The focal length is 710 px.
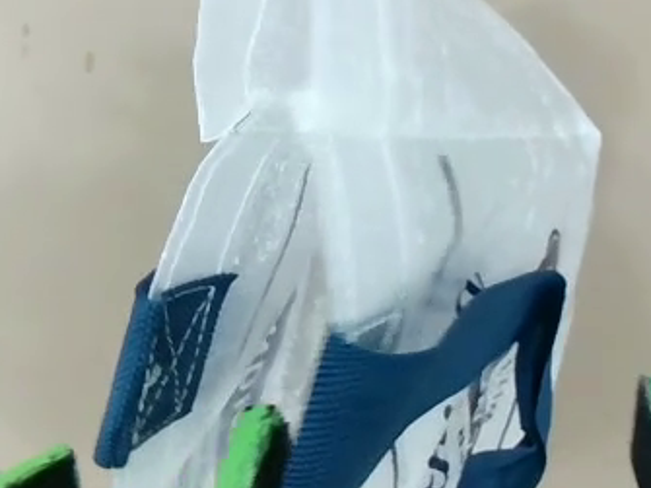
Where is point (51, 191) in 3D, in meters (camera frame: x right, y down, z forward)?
(-0.180, -0.034, 0.441)

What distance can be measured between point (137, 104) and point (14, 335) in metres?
0.19

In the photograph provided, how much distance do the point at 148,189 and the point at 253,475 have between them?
12.63 inches

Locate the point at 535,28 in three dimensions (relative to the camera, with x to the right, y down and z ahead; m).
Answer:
(0.111, -0.117, 0.357)

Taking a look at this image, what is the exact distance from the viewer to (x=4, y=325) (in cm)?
46.6

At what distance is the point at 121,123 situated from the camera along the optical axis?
0.42 meters

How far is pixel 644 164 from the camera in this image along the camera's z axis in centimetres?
35.8

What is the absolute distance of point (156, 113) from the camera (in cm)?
41.6

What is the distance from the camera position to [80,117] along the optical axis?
1.402ft

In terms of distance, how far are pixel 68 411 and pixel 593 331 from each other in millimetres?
352

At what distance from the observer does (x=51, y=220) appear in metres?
0.44

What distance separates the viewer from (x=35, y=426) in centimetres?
47.6

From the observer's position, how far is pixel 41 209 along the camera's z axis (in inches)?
17.49

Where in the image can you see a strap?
(434, 380)
